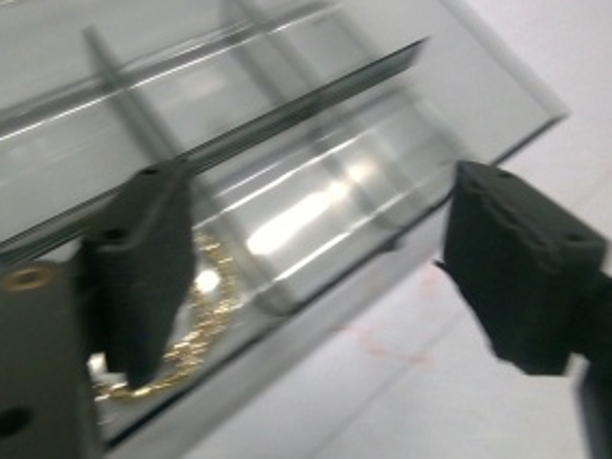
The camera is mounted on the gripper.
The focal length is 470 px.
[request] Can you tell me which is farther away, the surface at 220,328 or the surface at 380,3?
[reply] The surface at 380,3
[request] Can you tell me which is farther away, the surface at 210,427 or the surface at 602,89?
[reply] The surface at 602,89
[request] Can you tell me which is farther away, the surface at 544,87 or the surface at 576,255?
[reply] The surface at 544,87
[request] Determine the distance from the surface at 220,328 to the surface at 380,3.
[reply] 0.178 m
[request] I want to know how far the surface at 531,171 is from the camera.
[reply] 0.217 m
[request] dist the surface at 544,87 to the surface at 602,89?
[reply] 0.039 m
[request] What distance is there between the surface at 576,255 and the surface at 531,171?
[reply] 0.157 m
